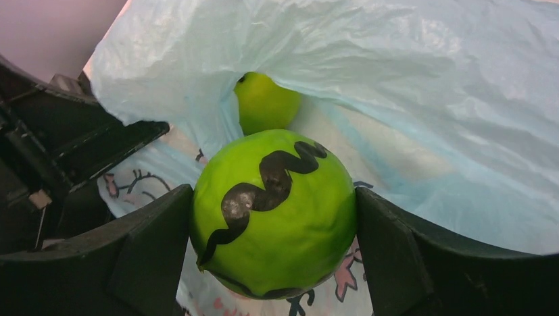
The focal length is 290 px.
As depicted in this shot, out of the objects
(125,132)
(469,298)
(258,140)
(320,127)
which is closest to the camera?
(469,298)

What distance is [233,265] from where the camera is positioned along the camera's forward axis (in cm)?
11.4

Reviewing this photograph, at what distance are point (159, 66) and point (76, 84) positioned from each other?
1.385ft

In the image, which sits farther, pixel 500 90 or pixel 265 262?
pixel 500 90

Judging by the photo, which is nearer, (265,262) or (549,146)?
(265,262)

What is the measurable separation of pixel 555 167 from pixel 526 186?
19 mm

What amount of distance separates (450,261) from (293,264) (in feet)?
0.194

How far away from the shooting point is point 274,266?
4.37 inches

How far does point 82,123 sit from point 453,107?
0.845ft

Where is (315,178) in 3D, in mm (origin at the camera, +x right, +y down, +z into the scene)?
(14, 8, 119)

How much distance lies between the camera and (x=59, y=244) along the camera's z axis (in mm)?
74

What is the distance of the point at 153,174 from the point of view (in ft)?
0.739

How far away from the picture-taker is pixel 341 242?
4.73 inches

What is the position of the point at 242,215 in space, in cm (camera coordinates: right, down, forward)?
(-1.4, 2.2, 11.1)

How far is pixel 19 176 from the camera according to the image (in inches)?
6.50

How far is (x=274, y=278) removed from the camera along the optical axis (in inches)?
4.44

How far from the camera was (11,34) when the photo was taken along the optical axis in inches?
16.66

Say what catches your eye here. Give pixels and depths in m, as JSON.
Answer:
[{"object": "dark squiggle", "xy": [275, 188], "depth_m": 0.113}]
